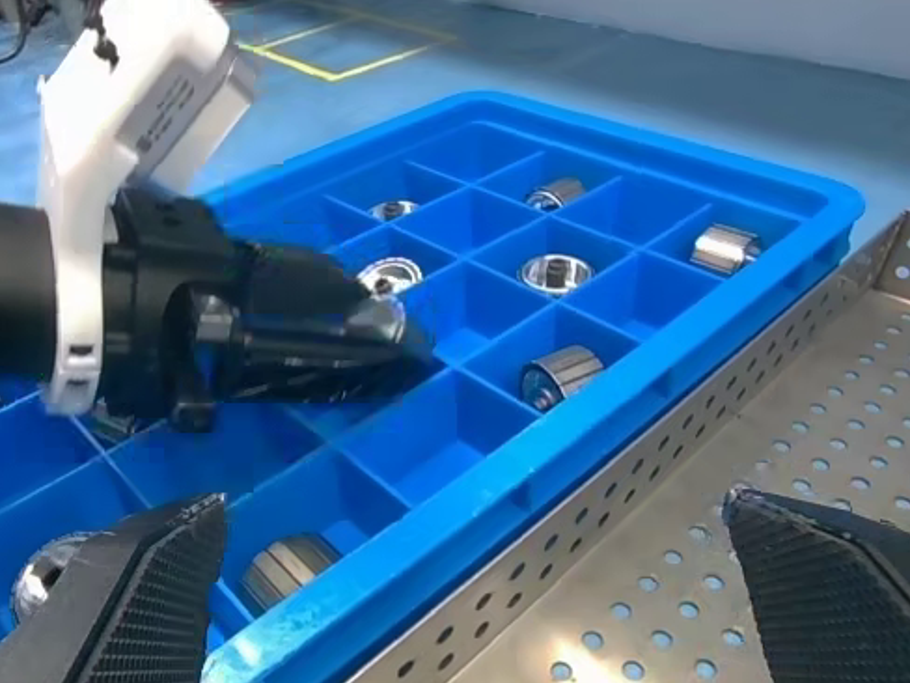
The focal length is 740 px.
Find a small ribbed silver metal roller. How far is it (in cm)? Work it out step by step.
Location: (293, 562)
Endpoints: (249, 592), (323, 540)
Size in pixels = sqrt((323 - 249)**2 + (592 - 540)**2) = 90 px
Actual size ~ 2.8 cm
Depth = focal length * actual size / size in pixels = 740 * 2.8 / 90 = 23.0 cm
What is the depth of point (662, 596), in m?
0.24
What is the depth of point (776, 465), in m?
0.28
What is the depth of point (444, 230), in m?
0.39
